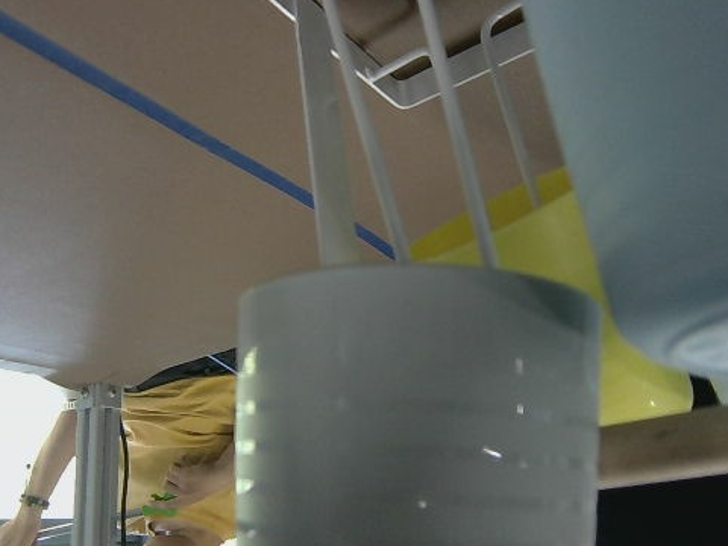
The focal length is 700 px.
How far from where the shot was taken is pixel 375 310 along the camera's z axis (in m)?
0.103

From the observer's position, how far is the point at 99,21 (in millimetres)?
248

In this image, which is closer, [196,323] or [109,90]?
[109,90]

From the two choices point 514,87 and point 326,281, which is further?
point 514,87

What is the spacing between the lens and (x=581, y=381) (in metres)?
0.116

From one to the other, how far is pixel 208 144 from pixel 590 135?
0.251m

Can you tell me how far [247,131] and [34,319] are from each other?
0.296 metres

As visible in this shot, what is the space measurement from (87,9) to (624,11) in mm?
206

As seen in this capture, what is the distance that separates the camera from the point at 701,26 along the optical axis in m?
0.088

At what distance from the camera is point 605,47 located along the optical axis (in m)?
0.100

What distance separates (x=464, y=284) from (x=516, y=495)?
0.031m

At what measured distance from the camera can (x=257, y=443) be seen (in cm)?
11.4

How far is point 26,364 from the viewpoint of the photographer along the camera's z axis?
0.627m

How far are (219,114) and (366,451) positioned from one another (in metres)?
0.237

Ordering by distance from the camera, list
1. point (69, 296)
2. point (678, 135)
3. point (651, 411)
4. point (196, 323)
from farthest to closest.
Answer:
1. point (196, 323)
2. point (69, 296)
3. point (651, 411)
4. point (678, 135)

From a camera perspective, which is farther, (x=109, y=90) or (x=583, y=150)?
(x=109, y=90)

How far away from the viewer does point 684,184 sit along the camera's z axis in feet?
0.289

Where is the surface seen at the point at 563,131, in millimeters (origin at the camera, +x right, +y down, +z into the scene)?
(32, -23, 114)

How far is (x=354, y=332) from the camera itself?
103 mm

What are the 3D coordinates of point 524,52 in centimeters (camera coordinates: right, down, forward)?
(6.2, -8.6, 27.2)

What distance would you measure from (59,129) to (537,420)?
27.0 cm

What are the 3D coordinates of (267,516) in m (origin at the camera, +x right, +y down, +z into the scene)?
(-0.015, 0.038, 0.110)

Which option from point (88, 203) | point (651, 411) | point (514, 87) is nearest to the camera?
point (651, 411)
